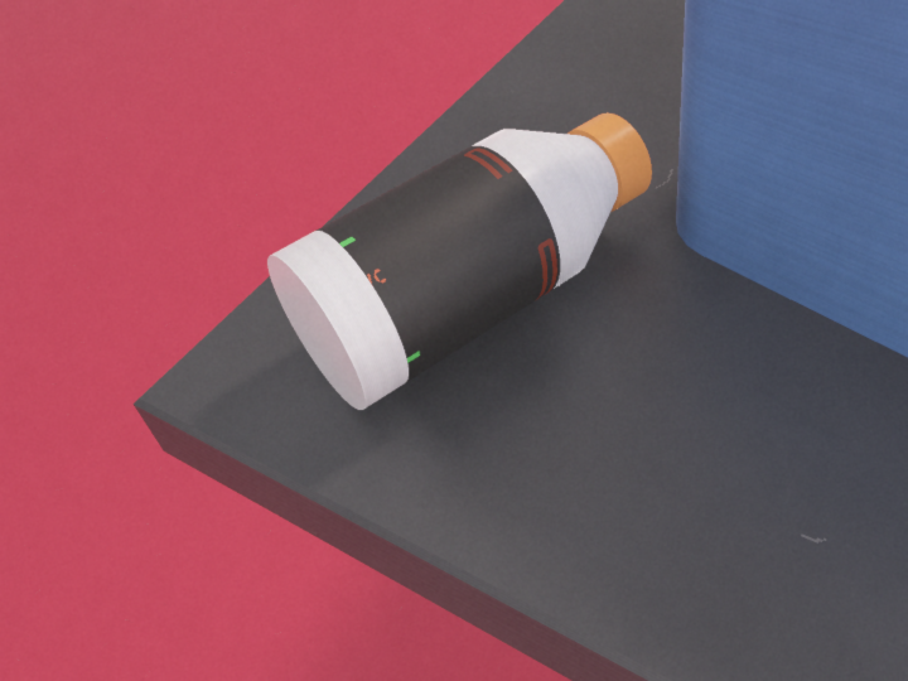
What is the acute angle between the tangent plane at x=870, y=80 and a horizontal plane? 90°
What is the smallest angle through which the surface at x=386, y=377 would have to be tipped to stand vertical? 10°
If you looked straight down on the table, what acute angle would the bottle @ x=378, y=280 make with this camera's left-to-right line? 36°
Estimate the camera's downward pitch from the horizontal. 45°
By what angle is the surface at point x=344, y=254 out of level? 12°
